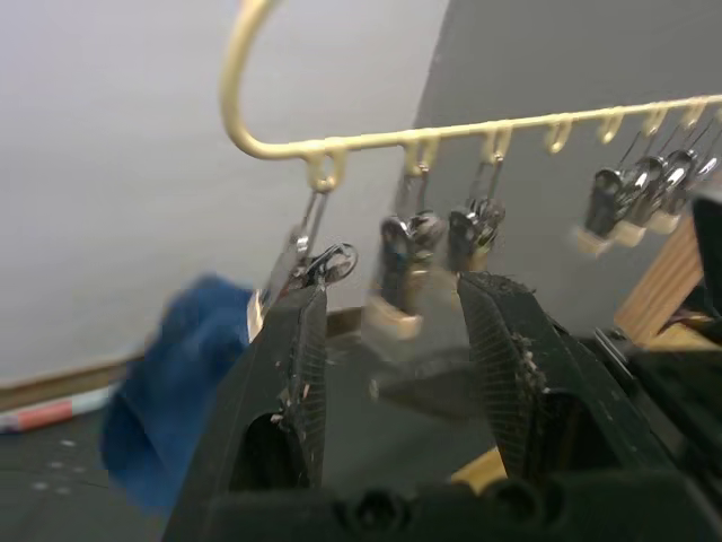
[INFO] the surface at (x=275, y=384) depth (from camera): 6.9 centimetres
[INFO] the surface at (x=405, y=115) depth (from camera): 90.7 centimetres
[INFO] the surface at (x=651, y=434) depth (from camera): 6.2 centimetres
